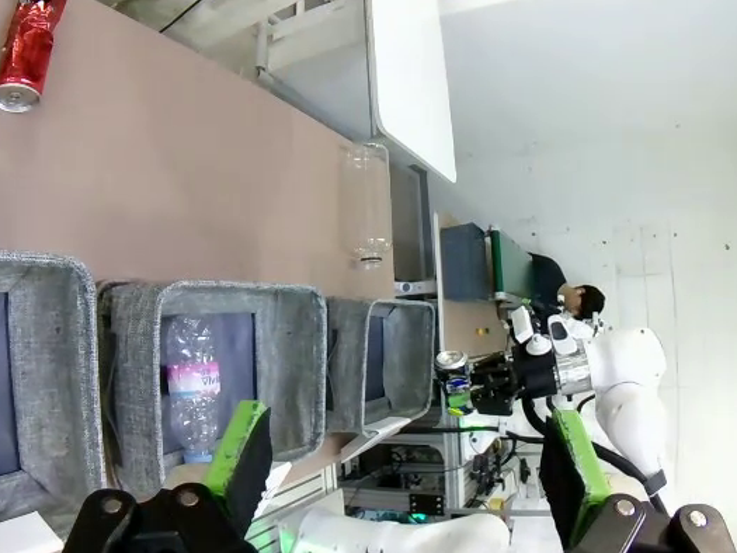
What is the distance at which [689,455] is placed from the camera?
275.4 cm

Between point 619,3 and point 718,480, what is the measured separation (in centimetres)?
293.9

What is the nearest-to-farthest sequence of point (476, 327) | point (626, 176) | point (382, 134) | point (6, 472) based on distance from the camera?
point (6, 472)
point (382, 134)
point (476, 327)
point (626, 176)

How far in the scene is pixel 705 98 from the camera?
2.314 m

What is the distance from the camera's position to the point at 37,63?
0.359 meters

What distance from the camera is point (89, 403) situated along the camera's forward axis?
35.4 cm

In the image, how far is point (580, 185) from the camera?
10.506 feet

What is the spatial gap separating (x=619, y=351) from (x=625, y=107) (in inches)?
94.54

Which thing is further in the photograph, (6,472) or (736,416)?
(736,416)

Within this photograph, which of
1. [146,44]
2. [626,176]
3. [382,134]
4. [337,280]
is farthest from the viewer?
[626,176]

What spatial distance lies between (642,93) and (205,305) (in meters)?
2.696

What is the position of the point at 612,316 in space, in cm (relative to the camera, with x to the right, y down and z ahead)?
(162.8, 25.9, 312.5)

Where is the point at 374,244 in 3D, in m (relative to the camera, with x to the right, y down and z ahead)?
(0.011, -0.065, 1.044)

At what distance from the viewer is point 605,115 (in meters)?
2.705

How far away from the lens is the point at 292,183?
2.628 ft

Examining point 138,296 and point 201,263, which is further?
point 201,263

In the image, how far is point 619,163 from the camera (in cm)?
306.3

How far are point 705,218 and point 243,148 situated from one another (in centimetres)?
317.6

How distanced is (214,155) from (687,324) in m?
3.207

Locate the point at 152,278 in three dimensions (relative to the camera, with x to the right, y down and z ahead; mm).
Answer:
(-242, 1, 537)

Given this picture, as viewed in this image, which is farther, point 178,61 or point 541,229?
point 541,229

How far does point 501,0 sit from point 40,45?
77.35 inches

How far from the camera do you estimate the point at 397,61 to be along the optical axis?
4.420ft
